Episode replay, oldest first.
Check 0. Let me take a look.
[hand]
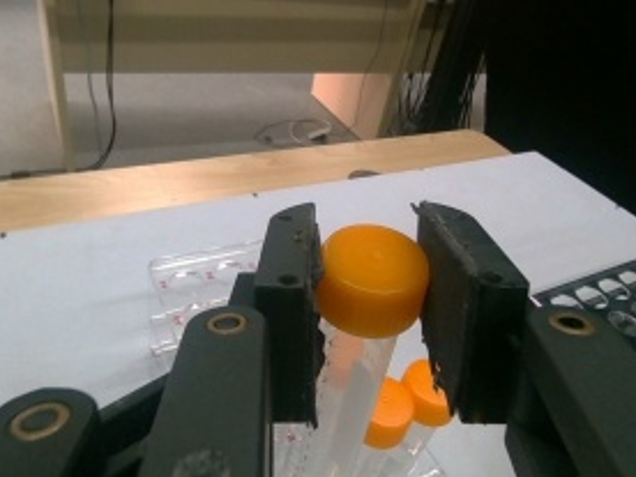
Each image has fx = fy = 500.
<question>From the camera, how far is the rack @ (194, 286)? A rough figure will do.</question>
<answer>Roughly 25 cm.</answer>
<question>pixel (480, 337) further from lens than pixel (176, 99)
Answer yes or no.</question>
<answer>No.</answer>
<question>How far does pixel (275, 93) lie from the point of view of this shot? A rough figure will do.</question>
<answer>Roughly 237 cm.</answer>
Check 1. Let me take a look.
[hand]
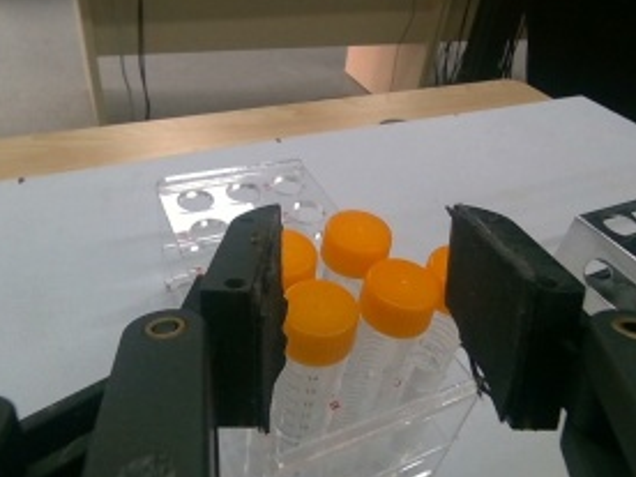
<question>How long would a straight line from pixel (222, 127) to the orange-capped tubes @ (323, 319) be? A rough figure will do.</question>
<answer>Roughly 38 cm.</answer>
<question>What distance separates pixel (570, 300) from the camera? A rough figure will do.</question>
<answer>Roughly 7 cm.</answer>
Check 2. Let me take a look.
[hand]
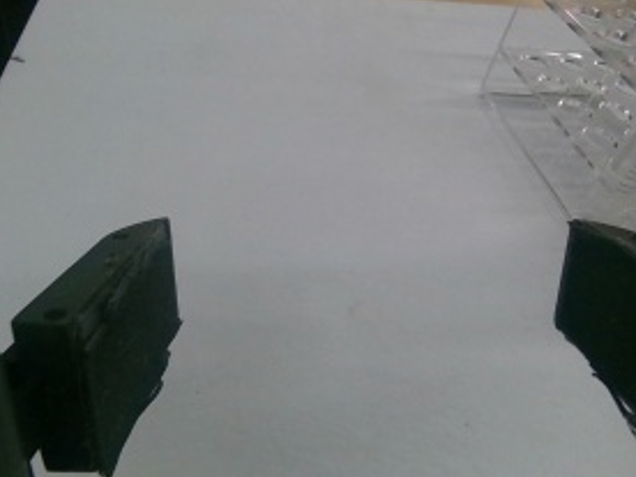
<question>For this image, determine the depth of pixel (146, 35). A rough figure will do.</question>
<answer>Roughly 30 cm.</answer>
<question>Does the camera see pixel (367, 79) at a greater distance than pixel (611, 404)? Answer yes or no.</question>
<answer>Yes.</answer>
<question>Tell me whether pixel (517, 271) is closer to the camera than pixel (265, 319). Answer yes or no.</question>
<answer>No.</answer>
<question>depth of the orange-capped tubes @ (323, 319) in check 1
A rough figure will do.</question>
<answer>Roughly 12 cm.</answer>
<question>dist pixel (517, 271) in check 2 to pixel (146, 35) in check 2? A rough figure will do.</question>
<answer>Roughly 25 cm.</answer>
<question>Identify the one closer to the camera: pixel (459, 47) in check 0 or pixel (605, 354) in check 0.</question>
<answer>Pixel (605, 354) in check 0.</answer>
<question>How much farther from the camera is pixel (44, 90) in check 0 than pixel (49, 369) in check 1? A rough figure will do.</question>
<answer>180 cm.</answer>
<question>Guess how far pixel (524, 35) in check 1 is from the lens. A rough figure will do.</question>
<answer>Roughly 148 cm.</answer>
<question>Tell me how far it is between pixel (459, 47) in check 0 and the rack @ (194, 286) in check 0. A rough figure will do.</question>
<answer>Roughly 145 cm.</answer>
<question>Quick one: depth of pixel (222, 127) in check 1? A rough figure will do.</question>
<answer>Roughly 47 cm.</answer>
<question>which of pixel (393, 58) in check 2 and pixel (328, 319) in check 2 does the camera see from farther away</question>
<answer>Pixel (393, 58) in check 2.</answer>
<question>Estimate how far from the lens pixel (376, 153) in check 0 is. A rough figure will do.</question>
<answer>Roughly 60 cm.</answer>
